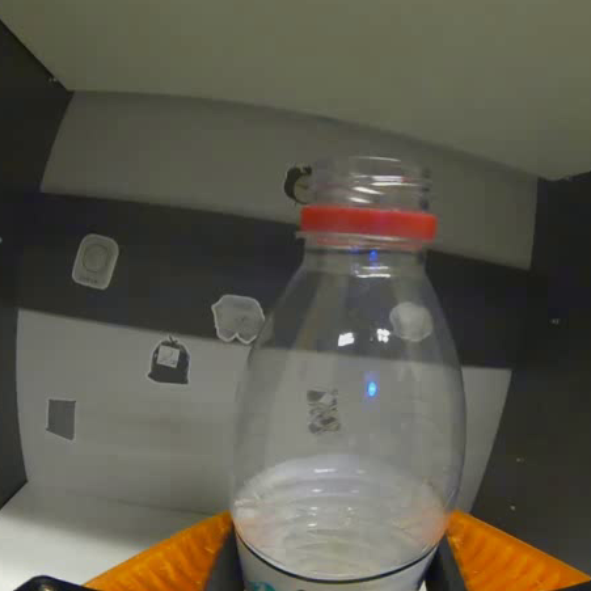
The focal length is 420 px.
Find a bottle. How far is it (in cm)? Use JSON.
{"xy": [353, 393], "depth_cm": 8.4}
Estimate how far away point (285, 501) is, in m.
0.086
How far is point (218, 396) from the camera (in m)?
0.348
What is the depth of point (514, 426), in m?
0.390
